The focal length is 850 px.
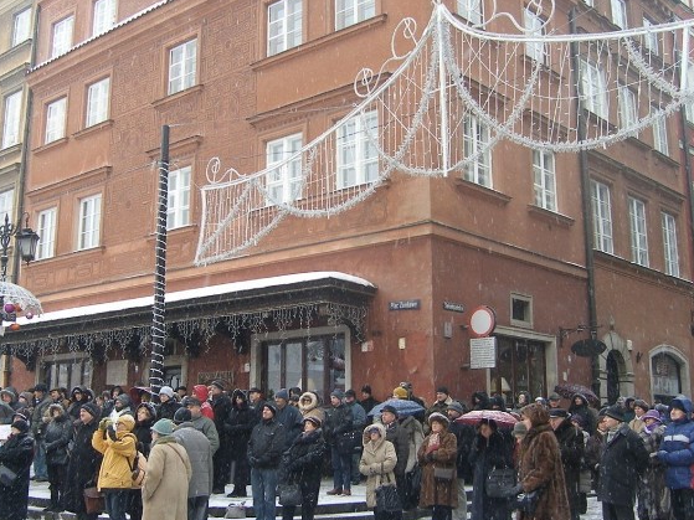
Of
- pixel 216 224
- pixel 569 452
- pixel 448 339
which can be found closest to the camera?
pixel 569 452

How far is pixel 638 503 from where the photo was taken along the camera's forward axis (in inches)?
473

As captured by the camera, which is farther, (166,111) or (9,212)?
(9,212)

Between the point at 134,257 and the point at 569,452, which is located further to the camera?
the point at 134,257

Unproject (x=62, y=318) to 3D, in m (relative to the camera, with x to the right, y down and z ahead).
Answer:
(-6.44, 1.32, 18.92)

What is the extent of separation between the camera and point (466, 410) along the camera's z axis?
47.6ft

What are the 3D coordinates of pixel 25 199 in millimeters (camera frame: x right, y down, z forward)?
(-9360, -1779, 24369)

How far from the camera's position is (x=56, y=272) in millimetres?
22517

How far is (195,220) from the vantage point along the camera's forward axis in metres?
19.3

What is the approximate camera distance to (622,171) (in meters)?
21.9

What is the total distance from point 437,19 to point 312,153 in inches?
225

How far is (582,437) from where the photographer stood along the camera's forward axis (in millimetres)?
9442

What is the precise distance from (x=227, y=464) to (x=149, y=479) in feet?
17.2

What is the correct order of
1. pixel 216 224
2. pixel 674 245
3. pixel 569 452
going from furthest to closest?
pixel 674 245 > pixel 216 224 > pixel 569 452

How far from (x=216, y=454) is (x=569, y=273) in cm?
964

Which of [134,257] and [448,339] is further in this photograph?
[134,257]

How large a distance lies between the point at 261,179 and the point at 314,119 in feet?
5.60

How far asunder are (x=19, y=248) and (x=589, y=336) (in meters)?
15.6

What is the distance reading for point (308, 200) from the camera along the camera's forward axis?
17383mm

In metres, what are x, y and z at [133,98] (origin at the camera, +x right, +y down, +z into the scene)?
(-5.54, -4.19, 21.98)

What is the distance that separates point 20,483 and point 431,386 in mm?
7033

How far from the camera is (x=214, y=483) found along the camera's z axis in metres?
13.0

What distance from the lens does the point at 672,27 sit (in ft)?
33.0
